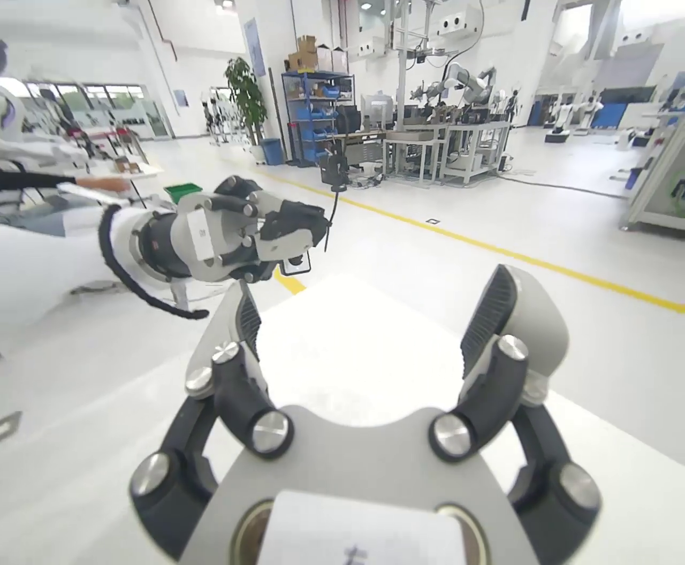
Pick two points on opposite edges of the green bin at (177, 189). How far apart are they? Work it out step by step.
Actual size ≈ 22.9 cm
Edge pixels: (169, 196), (193, 184)
Size in the image = √((193 − 169)² + (196 − 184)²) = 27 px
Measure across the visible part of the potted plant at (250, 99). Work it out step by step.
Actual size ≈ 53.6 cm
Edge pixels: (235, 105), (262, 95)
Size in the image = √((262 − 235)² + (105 − 95)²) = 29 px
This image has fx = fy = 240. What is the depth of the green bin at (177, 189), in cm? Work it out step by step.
Distance from the camera = focal length × actual size / size in the image = 240 × 22.9 / 27 = 203.6 cm
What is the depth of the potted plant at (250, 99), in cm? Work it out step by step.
Distance from the camera = focal length × actual size / size in the image = 240 × 53.6 / 29 = 443.6 cm
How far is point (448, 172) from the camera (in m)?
3.77
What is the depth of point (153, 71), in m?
5.00
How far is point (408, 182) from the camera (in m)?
3.93
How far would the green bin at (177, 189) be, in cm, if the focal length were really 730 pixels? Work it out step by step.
Distance from the camera = focal length × actual size / size in the image = 730 × 22.9 / 27 = 619.1 cm
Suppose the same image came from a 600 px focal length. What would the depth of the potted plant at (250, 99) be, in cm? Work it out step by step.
Distance from the camera = focal length × actual size / size in the image = 600 × 53.6 / 29 = 1109.0 cm
